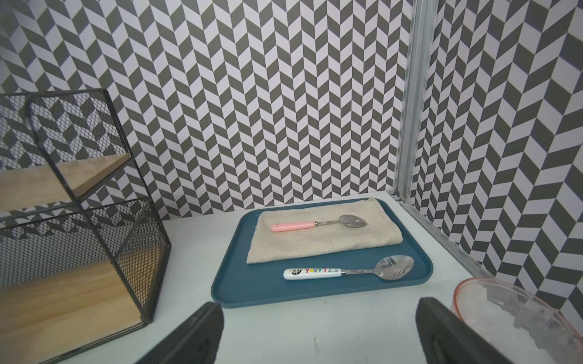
From the camera, how far is the beige cloth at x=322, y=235? In centimetres, please.
About 36.1 cm.
tcp to the pink cup along the approach axis, how far
In centimetres, please.
About 4.7 cm.
Fingertips: closer than 12 cm to the blue tray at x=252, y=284? Yes or no?
No.
up or down in the cam view to aim at the pink cup
Down.
If you want to line up with the pink cup, is it a left or a right move?
Right.
